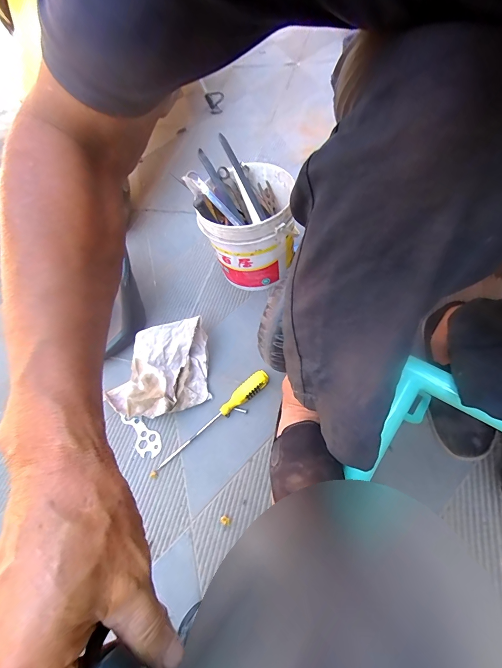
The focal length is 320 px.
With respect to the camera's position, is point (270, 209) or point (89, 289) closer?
point (89, 289)

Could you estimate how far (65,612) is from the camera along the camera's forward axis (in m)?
0.129

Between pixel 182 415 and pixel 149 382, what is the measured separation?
88 mm

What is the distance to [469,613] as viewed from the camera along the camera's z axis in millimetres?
405

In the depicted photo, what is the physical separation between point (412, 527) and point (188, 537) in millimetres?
338

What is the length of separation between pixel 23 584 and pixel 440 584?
1.692 feet

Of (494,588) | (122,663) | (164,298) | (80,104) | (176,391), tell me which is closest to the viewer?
(122,663)

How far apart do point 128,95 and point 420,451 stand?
0.578 metres

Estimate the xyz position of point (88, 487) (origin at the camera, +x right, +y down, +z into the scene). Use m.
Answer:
(-0.078, 0.074, 0.152)

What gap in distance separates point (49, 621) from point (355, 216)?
23.2 centimetres

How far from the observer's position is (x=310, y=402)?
1.203 feet

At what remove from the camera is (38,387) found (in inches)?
6.35

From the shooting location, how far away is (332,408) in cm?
31.6

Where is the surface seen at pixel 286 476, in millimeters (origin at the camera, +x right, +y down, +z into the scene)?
(46, 184, 408)

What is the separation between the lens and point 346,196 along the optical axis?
0.177m

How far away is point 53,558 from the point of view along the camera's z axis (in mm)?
135

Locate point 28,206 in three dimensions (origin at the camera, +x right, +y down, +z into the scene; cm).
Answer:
(-13.3, -7.6, 18.8)

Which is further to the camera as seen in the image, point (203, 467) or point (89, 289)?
point (203, 467)

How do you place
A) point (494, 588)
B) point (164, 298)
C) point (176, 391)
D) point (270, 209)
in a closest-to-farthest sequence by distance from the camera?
point (494, 588), point (176, 391), point (270, 209), point (164, 298)

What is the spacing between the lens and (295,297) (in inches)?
10.53

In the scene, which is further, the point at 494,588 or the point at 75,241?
the point at 494,588

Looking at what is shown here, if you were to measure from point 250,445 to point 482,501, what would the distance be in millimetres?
354

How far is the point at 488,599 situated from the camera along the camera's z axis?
408 mm
